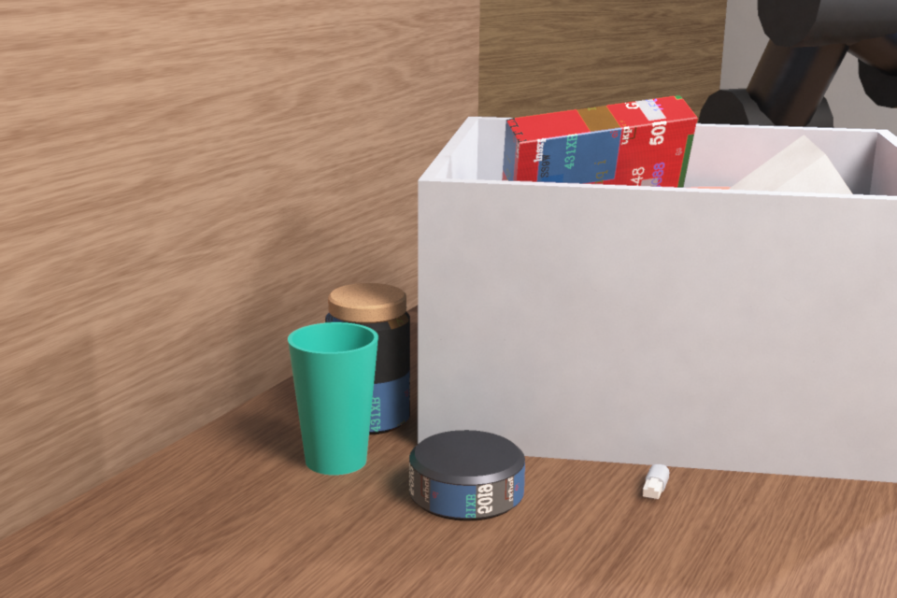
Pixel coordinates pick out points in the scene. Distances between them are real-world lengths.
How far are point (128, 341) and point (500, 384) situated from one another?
1.929 feet

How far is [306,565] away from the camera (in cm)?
74.4

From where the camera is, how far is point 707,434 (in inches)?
34.37

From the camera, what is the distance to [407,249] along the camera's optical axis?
1.862 m

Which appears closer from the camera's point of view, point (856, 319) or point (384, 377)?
point (856, 319)

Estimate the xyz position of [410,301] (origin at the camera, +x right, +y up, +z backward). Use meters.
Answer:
(-0.064, -0.004, -1.899)

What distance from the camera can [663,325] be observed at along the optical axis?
85.1cm

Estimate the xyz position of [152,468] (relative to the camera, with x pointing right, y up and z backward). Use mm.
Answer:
(-229, -131, -875)

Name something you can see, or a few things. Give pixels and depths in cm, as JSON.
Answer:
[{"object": "can", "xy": [466, 475], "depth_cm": 79.3}, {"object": "cup", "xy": [334, 393], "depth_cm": 83.8}]

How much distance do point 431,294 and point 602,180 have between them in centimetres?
19.4

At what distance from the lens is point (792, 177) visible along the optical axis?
33.30 inches

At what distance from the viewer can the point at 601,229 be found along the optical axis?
2.739 feet

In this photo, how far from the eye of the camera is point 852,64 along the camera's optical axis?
4.569 m

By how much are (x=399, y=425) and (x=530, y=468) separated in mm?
123

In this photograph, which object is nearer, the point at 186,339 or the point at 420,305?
the point at 420,305

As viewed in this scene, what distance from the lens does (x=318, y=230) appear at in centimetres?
161.8

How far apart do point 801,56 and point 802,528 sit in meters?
0.593

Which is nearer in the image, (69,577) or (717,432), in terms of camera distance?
(69,577)
